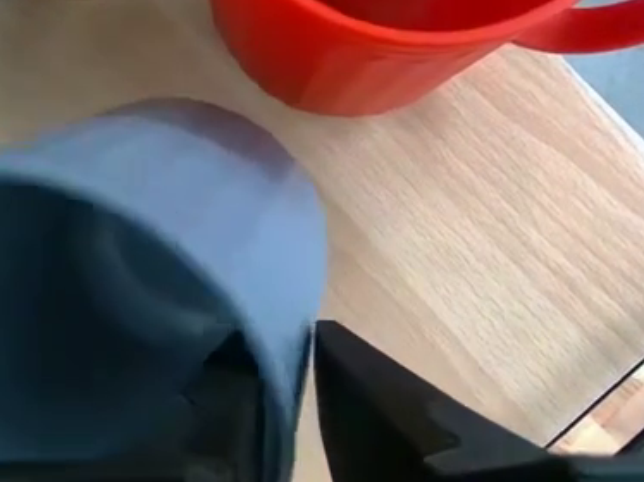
Operator: An arrow drawn on the photo from the glossy red mug at [403, 7] to the grey-blue mug at [76, 298] points which way horizontally, right or left?
Robot: left
Operator: If the image is turned a quarter turn clockwise, does the glossy red mug at [403, 7] end up higher or lower than the grey-blue mug at [76, 298]?
Robot: lower
Operator: Sweeping upward from the bottom border of the picture, would the grey-blue mug at [76, 298] be reached after the glossy red mug at [403, 7]?
Robot: no
